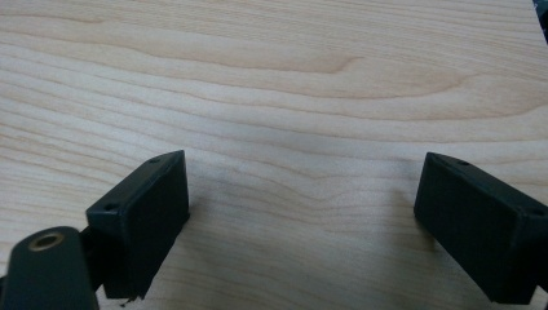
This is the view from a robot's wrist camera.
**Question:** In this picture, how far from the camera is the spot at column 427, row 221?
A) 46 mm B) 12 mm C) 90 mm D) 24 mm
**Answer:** C)

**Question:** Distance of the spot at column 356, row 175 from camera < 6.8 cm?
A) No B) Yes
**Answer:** A)

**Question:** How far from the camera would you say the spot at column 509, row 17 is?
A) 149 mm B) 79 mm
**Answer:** A)

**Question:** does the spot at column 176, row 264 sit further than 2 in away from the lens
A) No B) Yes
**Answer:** B)

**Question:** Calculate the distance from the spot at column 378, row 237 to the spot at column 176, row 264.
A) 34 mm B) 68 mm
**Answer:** B)

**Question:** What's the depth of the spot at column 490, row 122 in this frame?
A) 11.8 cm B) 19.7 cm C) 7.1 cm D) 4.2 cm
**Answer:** A)

